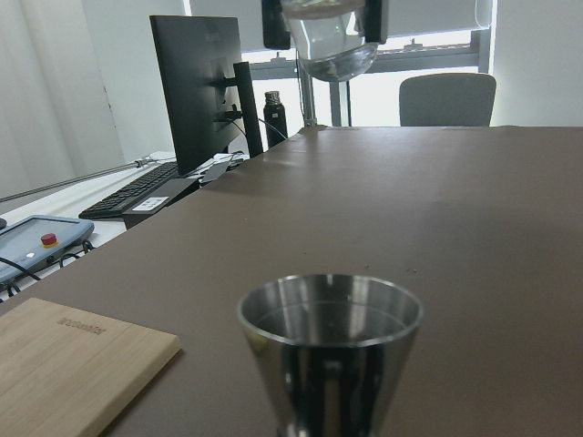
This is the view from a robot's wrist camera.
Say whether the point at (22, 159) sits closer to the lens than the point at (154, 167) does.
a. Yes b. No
b

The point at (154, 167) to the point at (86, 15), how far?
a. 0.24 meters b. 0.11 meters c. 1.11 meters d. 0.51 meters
c

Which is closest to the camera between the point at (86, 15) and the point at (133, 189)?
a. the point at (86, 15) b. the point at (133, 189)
b

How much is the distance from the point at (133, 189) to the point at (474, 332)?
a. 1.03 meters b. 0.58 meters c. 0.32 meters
a

